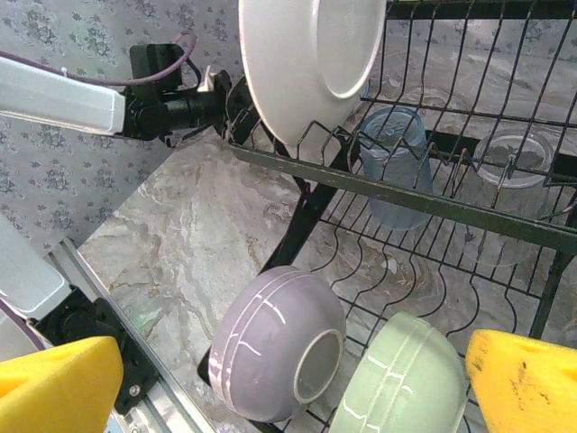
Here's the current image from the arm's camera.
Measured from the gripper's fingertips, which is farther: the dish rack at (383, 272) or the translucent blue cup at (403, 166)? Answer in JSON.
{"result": "dish rack"}

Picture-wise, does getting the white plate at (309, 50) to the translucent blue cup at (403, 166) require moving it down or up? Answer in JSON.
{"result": "down"}

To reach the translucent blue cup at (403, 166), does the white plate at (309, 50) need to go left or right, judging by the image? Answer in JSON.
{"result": "right"}

